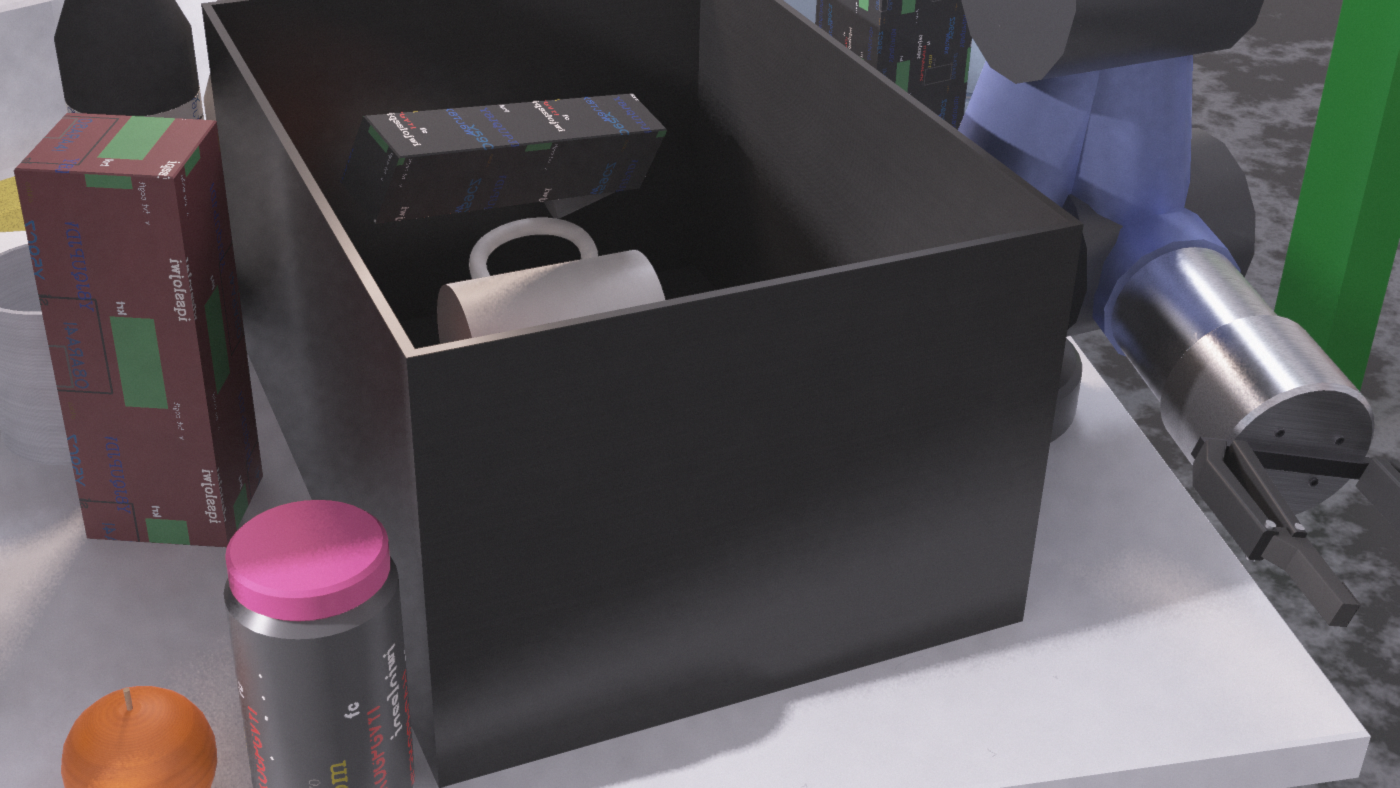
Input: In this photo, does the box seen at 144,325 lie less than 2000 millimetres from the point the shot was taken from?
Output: yes
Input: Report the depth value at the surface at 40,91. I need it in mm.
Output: 2048 millimetres
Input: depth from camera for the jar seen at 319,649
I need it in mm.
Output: 695 millimetres
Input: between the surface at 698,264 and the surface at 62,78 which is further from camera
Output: the surface at 698,264
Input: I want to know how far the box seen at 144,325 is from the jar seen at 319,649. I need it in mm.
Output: 239 millimetres
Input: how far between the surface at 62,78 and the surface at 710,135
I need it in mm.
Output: 383 millimetres
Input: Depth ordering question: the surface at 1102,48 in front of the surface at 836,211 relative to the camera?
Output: yes
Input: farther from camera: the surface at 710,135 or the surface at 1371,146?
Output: the surface at 1371,146
